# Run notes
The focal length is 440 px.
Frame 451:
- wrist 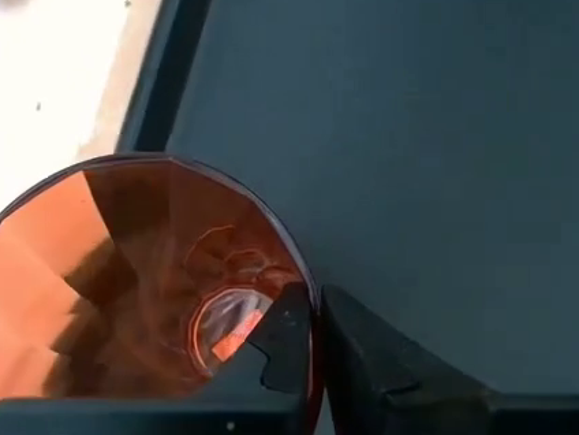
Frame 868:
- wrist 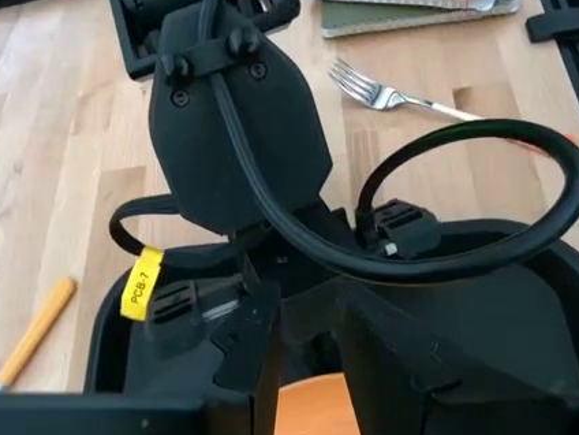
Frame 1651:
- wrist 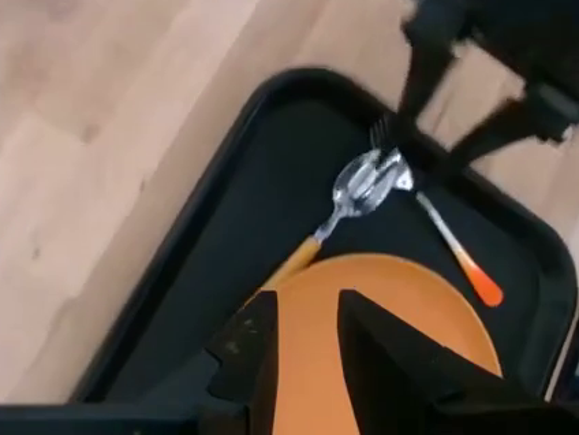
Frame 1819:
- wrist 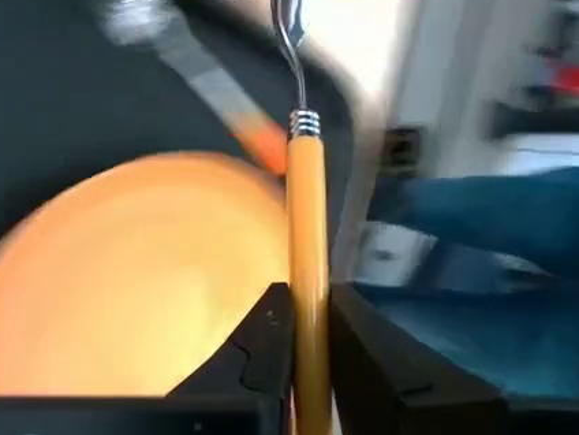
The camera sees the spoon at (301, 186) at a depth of 102 mm.
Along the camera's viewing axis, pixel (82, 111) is 247 mm out.
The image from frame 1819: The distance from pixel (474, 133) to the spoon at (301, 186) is 2563 mm.
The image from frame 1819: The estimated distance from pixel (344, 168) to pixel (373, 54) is 127 mm.
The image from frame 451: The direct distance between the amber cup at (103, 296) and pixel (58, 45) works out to 216 mm.
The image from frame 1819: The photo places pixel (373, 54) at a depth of 441 mm.
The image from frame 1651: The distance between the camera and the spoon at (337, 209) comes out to 366 mm.
